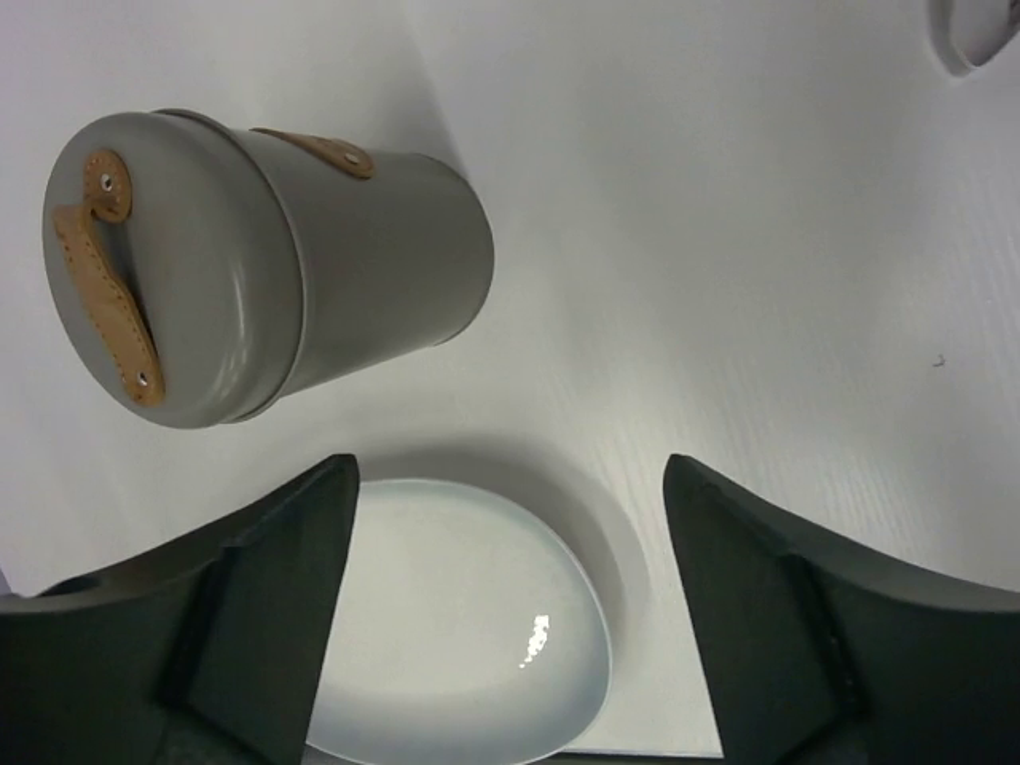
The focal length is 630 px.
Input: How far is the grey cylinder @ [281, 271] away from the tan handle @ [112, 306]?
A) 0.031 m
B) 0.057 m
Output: B
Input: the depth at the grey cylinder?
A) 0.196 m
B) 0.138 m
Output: A
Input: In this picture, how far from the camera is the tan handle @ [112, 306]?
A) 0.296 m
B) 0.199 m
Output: B
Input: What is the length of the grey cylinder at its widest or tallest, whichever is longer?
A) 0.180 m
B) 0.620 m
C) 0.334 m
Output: A
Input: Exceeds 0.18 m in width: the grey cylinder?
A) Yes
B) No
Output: B
